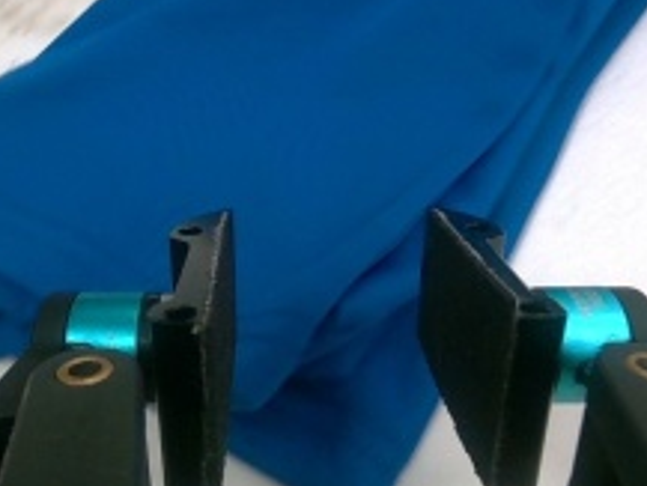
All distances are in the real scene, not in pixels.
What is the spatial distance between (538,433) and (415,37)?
13.9 cm

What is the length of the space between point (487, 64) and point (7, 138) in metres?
0.142

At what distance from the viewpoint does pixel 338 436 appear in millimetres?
140

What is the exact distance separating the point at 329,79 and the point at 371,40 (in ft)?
0.060

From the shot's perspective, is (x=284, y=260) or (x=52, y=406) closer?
(x=52, y=406)

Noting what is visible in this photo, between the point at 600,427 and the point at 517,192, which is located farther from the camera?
the point at 517,192

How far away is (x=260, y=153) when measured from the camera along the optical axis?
182 mm

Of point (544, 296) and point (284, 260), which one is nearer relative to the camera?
point (544, 296)

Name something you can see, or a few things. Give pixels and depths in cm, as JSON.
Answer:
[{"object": "cloth", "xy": [305, 76], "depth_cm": 19.6}]

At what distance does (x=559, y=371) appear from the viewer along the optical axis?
0.084m

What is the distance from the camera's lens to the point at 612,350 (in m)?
0.079

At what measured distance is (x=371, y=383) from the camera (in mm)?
144

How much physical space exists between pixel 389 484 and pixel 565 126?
10.6cm

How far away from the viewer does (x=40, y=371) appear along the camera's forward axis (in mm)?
68

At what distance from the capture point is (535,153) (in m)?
0.176

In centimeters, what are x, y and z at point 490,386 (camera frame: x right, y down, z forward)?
(2.2, 1.9, 8.9)

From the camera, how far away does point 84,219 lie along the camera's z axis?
175 mm

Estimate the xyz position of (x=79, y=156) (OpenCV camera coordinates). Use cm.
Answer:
(-7.2, -2.6, 18.7)
